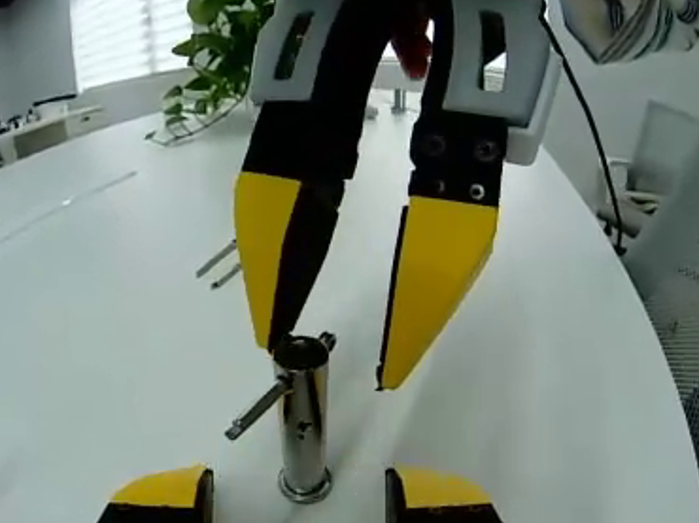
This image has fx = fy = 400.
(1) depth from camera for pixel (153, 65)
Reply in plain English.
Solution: I'd estimate 2.829 m.
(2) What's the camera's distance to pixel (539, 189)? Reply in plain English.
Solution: Its depth is about 0.460 m.
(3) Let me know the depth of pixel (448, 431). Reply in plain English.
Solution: Approximately 0.148 m.
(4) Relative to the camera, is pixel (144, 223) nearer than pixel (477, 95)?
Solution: no
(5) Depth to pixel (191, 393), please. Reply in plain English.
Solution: 0.157 m or so.
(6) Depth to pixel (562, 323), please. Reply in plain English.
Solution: Looks like 0.215 m.
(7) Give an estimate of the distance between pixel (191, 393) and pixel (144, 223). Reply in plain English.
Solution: 0.222 m
